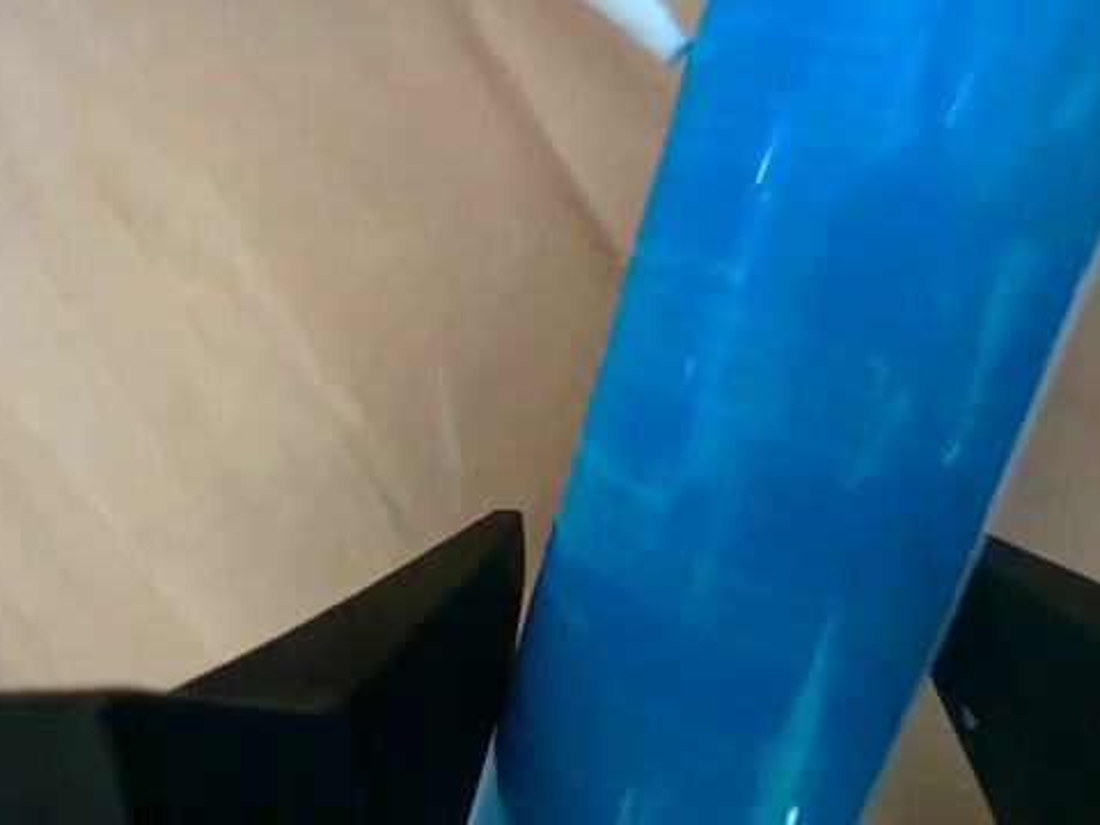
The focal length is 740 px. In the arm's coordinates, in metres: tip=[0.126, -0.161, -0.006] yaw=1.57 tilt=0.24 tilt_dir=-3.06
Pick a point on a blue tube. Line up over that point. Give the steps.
Blue tube: at (906, 134)
Going straight down, the gripper lands at: (718, 548)
Error right in the image ≈ 0.014 m
Error up in the image ≈ 0.049 m
Image right, in the arm's axes = (cos(yaw), sin(yaw)) = (cos(1.57), sin(1.57)) = (0.001, 1.000)
Image up, in the arm's axes = (-sin(yaw), cos(yaw)) = (-1.000, 0.001)
Move = error right * image right + error up * image up = 0.014 * (0.001, 1.000) + 0.049 * (-1.000, 0.001) = (-0.049, 0.014) m
Goal = tip + move = (0.126, -0.161) + (-0.049, 0.014) = (0.077, -0.147) m
Length of the move = sqrt((-0.049)^2 + 0.014^2) = 0.051 m
Lined up already (within 0.02 m)? 0.051 >= 0.02, so no
